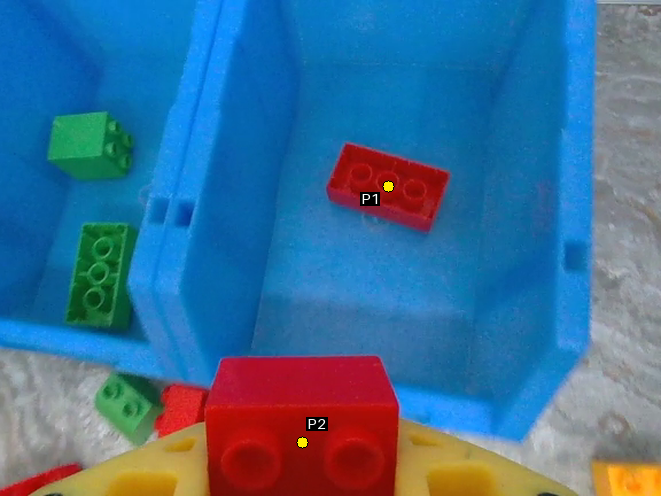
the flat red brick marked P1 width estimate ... 3.7 cm
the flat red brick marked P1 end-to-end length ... 6.4 cm
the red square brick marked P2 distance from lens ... 7.1 cm
